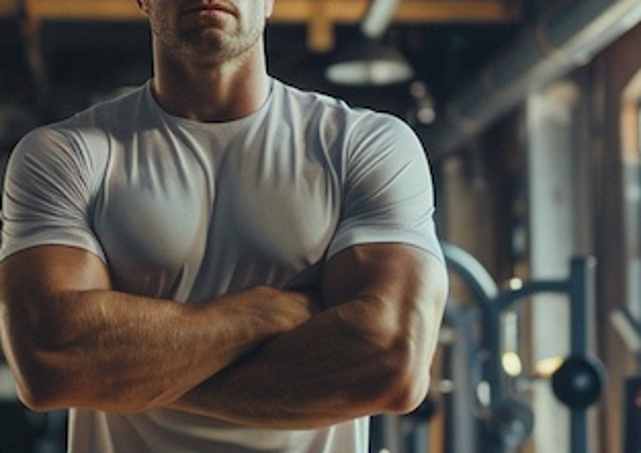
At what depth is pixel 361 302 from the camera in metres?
1.40

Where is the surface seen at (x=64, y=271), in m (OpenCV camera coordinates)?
(-0.20, 0.04, 1.39)

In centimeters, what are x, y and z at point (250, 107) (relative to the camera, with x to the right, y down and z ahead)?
(-6, -10, 148)

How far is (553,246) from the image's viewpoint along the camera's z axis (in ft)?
30.3

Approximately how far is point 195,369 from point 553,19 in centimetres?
632

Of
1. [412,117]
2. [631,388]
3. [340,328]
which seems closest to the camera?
[340,328]

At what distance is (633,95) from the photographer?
8442 mm

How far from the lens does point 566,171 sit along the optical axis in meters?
9.28

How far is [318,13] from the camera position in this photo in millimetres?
8774

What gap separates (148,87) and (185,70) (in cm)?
7

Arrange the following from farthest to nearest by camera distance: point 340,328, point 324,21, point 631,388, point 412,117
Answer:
point 412,117, point 324,21, point 631,388, point 340,328

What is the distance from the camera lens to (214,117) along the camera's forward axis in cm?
147

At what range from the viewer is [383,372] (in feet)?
4.57

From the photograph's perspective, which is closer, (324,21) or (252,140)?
(252,140)

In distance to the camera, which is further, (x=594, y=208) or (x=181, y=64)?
(x=594, y=208)

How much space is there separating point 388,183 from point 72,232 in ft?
0.85

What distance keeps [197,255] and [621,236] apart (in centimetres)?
725

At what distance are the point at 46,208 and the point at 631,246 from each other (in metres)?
7.20

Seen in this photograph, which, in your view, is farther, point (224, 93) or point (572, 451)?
point (572, 451)

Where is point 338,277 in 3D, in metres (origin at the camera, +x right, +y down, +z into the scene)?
(0.01, 0.04, 1.42)

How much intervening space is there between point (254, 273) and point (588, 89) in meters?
7.77

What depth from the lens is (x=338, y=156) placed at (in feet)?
4.79

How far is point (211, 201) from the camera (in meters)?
1.43
